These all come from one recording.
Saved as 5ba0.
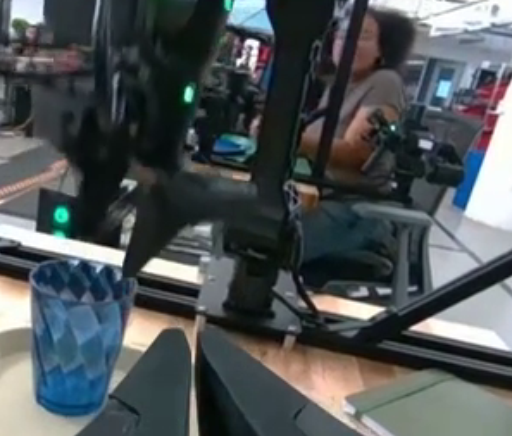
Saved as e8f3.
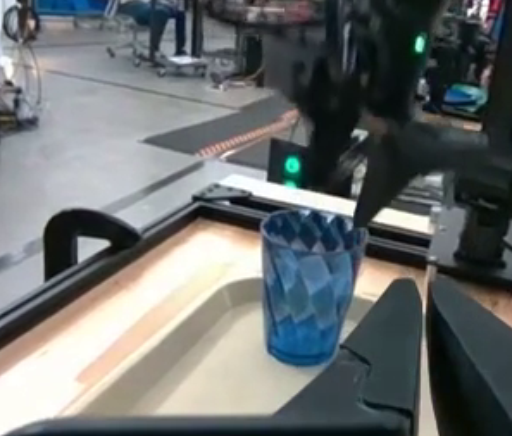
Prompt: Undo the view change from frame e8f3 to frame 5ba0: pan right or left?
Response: left

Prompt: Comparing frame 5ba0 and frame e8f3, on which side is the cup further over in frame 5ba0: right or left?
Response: left

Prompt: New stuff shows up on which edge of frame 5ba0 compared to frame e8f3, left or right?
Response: right

